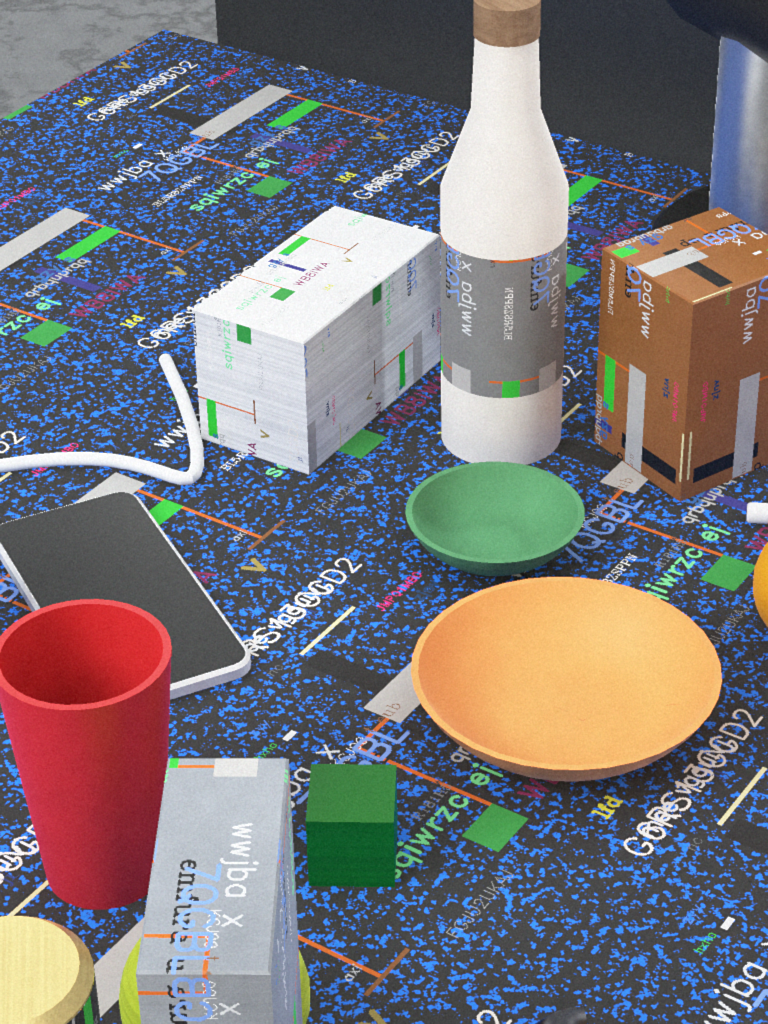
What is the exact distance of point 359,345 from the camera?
1.156m

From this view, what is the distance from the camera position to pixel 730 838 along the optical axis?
36.69 inches

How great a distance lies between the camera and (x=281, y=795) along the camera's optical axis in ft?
2.260

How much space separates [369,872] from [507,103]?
0.362 metres

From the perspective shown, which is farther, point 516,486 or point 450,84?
point 450,84

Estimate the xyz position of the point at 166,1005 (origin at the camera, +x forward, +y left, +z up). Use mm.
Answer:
(638, 59, -134)

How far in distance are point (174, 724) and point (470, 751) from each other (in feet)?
0.442

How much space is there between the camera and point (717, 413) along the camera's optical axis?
1.110 m

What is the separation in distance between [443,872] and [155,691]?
0.480 feet

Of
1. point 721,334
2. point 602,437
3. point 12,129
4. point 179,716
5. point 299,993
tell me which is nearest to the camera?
point 299,993

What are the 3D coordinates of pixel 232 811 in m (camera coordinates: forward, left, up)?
(0.684, 0.044, -0.087)

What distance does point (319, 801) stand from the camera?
2.965 feet

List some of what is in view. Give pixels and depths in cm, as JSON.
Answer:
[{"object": "phone", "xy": [124, 570], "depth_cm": 107.4}, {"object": "bottle", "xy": [503, 254], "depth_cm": 108.7}]

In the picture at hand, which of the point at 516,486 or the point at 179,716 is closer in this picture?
the point at 179,716

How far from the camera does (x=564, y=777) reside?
3.054ft

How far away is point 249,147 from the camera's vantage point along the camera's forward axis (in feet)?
4.767

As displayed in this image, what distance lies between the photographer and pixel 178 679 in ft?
3.305

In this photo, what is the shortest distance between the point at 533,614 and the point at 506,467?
0.112 metres
